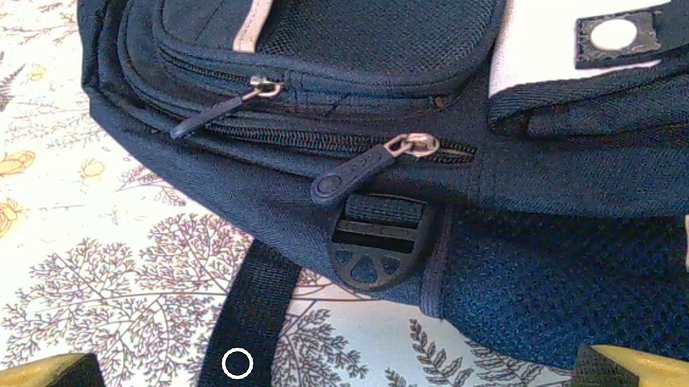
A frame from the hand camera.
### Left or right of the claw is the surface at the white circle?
left

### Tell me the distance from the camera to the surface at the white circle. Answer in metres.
0.164 meters

